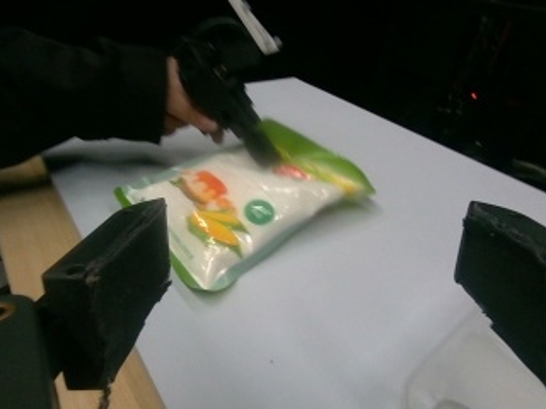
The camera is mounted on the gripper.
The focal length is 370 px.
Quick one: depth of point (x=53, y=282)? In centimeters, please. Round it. Around 6 cm
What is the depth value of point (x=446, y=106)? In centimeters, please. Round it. Around 184 cm
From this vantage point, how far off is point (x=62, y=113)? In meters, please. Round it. Around 0.34 m
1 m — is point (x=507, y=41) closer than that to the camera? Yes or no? No
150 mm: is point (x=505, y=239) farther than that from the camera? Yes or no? No
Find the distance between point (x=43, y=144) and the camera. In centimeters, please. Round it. Around 36 cm
